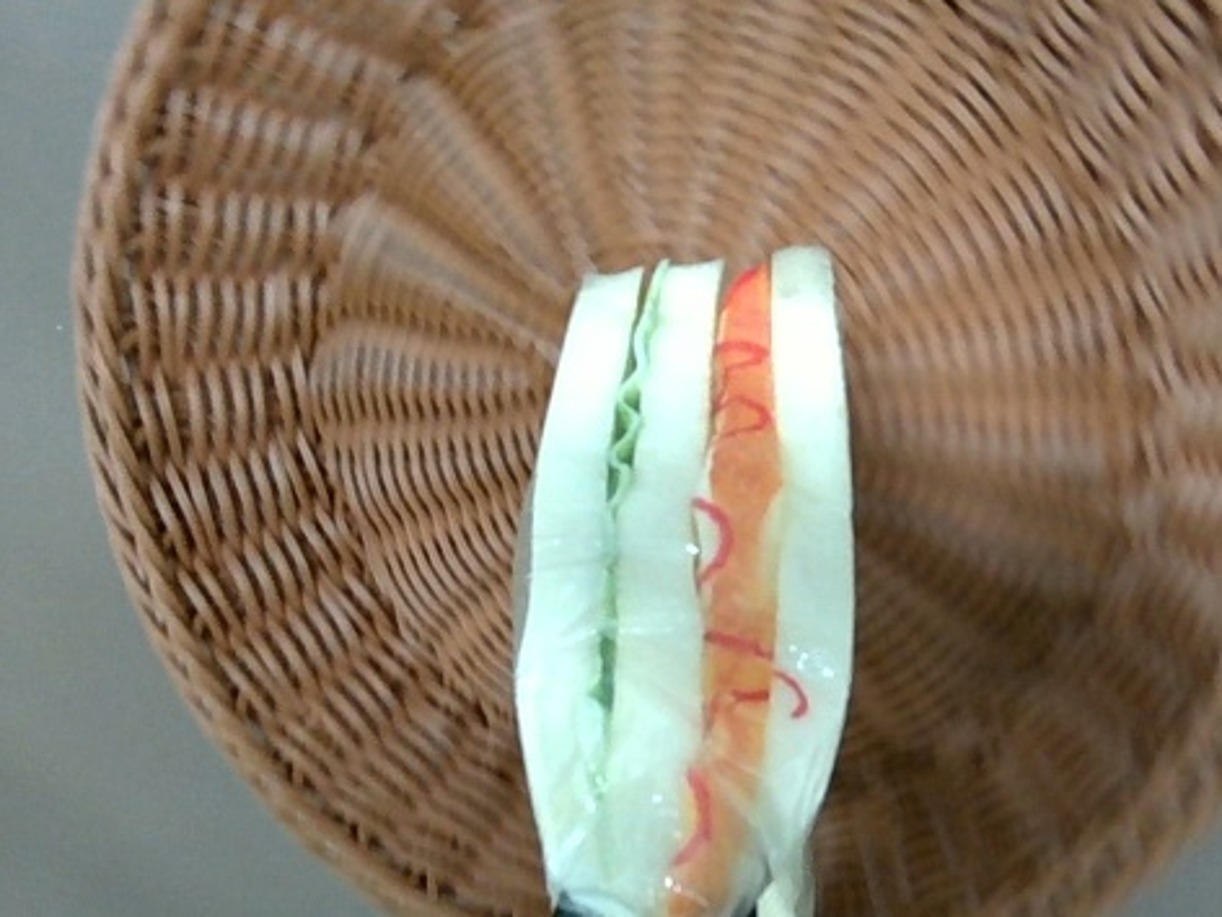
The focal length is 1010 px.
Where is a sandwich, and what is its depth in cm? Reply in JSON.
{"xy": [684, 674], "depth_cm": 13.5}
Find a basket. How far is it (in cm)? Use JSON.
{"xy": [1127, 439], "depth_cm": 23.3}
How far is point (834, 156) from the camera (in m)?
0.236
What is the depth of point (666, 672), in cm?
13.4
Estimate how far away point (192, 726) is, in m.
0.331
